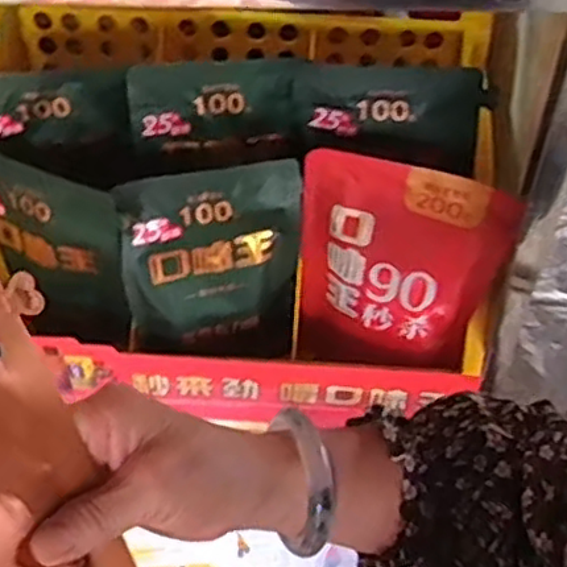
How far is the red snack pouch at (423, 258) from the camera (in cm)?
67.9
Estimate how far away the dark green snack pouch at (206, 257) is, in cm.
69.0
